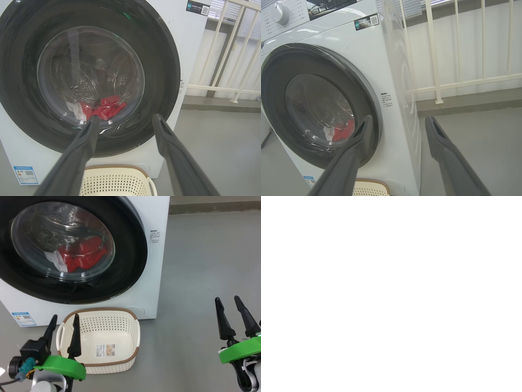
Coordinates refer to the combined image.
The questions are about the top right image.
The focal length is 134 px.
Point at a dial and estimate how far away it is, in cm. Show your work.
Pixel: (280, 13)
Edge pixels: (270, 9), (289, 18)
Span in pixels = √((289 − 270)² + (18 − 9)²) = 21 px
Real span ≈ 5.8 cm
Depth = focal length × real span ÷ span in pixels = 134 × 5.8 ÷ 21 = 37.0 cm
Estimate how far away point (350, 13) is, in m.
0.345
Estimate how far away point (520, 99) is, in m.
1.034
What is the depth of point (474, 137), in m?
0.875
